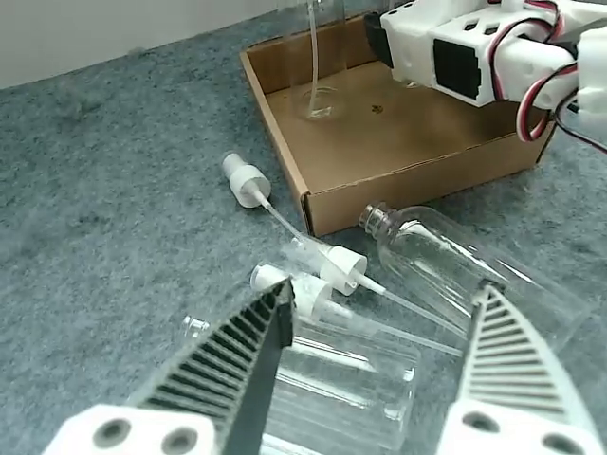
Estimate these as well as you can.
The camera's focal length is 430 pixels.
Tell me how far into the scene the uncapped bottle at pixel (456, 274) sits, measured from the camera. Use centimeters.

Roughly 23.3 cm.

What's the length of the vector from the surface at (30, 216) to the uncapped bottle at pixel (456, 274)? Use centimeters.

About 28.2 cm apart.

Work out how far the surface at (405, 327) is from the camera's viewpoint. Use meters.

0.220 m.

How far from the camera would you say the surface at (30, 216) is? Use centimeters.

The surface at (30, 216) sits about 29.9 cm away.

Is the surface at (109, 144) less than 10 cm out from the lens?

nope

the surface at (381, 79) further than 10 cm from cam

yep

